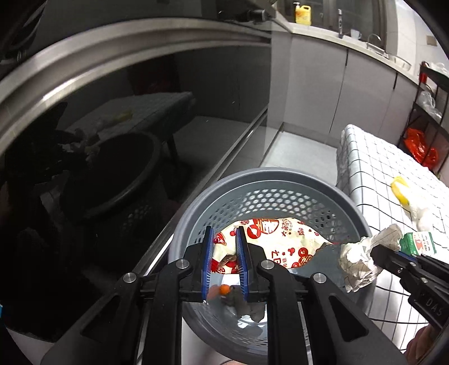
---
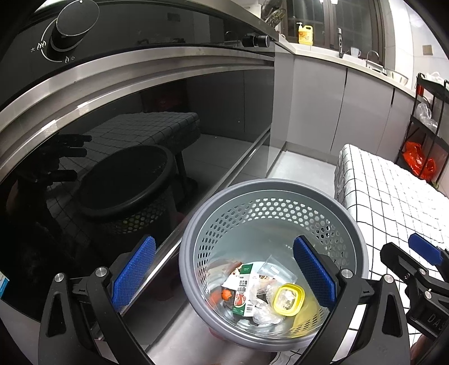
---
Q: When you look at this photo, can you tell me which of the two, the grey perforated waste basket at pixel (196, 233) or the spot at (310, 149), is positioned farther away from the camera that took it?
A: spot at (310, 149)
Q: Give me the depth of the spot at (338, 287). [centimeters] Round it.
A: 6
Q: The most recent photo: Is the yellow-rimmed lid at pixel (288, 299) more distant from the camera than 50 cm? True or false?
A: false
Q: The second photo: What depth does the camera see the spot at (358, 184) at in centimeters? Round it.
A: 31
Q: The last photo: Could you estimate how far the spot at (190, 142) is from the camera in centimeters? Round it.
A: 28
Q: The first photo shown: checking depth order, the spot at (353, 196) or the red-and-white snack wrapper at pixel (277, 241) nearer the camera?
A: red-and-white snack wrapper at pixel (277, 241)
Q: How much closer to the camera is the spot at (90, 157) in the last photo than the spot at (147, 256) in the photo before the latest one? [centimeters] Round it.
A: 10
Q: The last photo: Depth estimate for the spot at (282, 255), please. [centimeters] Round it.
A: 37
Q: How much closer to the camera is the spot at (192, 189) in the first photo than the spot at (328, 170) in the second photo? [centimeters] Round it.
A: 74
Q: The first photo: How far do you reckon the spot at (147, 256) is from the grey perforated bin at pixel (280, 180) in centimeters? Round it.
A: 25
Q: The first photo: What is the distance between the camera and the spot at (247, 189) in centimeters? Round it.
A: 27
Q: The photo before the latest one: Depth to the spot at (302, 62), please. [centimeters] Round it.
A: 77
